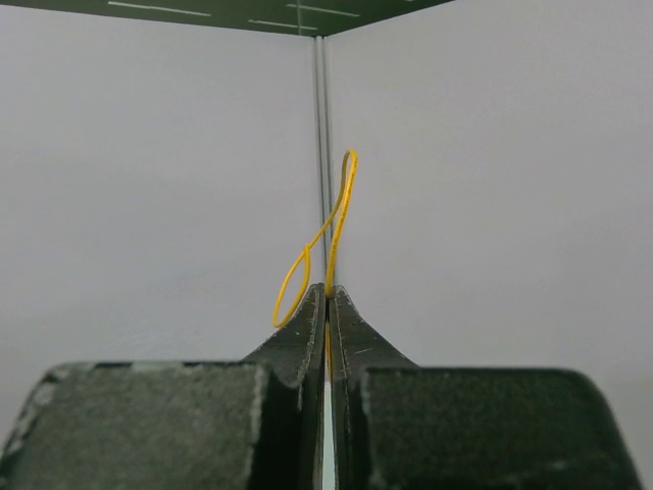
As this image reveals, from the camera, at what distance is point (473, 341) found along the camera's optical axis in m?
0.833

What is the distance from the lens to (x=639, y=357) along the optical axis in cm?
60.9

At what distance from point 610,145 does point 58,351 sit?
1.013 meters

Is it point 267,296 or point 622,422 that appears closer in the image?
point 622,422

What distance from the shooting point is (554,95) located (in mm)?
643

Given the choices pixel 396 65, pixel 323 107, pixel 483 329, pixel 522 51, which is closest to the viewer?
pixel 522 51

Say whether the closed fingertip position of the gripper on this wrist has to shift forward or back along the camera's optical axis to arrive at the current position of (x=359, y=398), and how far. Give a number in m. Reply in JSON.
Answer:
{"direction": "back", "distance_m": 0.107}

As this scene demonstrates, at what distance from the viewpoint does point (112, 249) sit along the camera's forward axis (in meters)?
0.777

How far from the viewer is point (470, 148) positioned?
2.490ft

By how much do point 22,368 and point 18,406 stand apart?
0.072 meters

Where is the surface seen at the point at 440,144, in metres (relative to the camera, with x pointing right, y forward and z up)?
(0.221, 0.807, 0.209)

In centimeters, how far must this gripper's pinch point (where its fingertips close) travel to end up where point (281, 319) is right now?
94.8

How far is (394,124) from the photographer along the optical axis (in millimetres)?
887

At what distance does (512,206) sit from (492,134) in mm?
138

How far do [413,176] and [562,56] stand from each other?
0.338 metres

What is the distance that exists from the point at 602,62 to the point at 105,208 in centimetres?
88.3

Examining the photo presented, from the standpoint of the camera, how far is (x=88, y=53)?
73.2 cm

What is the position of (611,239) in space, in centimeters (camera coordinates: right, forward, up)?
(43.2, 60.7, 1.3)

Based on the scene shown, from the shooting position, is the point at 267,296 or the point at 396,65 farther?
the point at 267,296

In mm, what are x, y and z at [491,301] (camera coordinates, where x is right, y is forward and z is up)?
(314, 780, -106)

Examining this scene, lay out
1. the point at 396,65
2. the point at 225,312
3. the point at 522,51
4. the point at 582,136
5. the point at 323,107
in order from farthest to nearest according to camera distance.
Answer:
the point at 323,107, the point at 225,312, the point at 396,65, the point at 522,51, the point at 582,136

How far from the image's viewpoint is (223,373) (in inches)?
1.32

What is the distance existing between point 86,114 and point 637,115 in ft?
3.001

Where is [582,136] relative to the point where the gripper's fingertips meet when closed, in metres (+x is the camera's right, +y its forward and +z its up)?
(0.395, 0.469, 0.191)

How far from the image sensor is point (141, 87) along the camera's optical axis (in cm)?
78.8

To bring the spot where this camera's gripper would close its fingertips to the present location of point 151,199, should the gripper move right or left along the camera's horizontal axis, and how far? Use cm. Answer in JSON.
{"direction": "left", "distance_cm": 36.5}

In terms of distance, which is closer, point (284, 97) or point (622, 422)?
point (622, 422)
